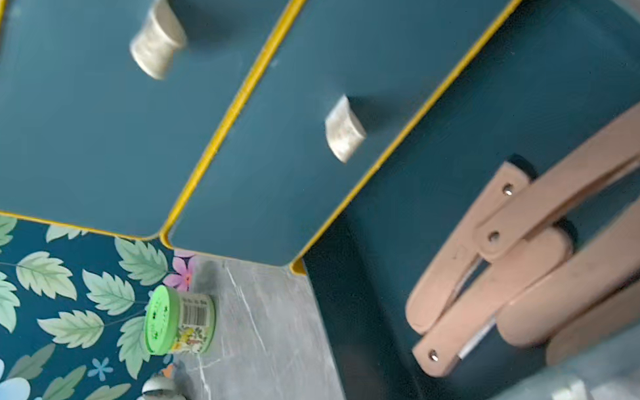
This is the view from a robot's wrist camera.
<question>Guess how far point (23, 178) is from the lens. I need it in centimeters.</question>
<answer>Approximately 16.1 cm.</answer>
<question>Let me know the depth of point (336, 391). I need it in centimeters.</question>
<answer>About 29.9 cm from the camera.</answer>
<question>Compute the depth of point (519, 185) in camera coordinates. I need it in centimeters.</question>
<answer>Estimated at 22.8 cm.</answer>
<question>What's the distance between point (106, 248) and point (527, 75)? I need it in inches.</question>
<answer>Around 19.9 in.</answer>
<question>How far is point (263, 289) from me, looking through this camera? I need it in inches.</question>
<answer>15.8 in, roughly.</answer>
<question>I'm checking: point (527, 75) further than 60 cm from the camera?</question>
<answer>Nope</answer>
